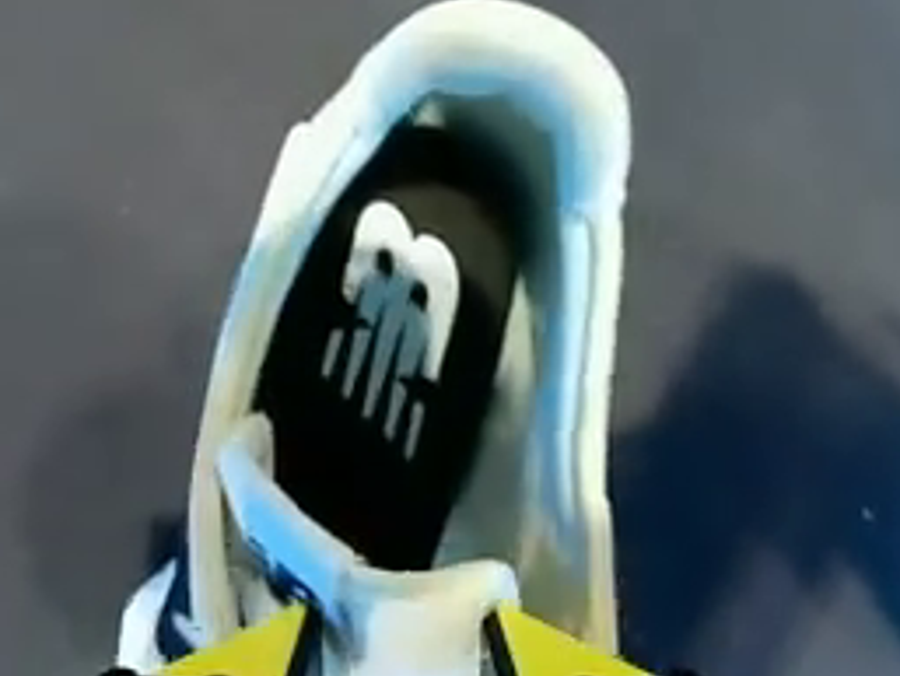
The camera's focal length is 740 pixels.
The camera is 22.1 centimeters above the table.
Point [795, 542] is 0.0 centimeters above the table.
